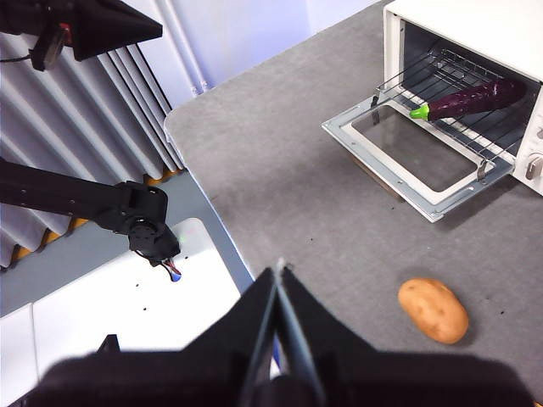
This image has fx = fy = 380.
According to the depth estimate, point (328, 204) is 67 centimeters from the camera.
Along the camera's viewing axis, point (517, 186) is 61 centimeters out.
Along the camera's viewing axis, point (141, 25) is 40 centimeters out.
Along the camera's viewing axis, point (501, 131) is 64 centimeters out.
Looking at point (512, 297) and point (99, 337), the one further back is point (99, 337).
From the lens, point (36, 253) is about 176 centimeters away.
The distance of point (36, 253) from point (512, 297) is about 189 centimeters.
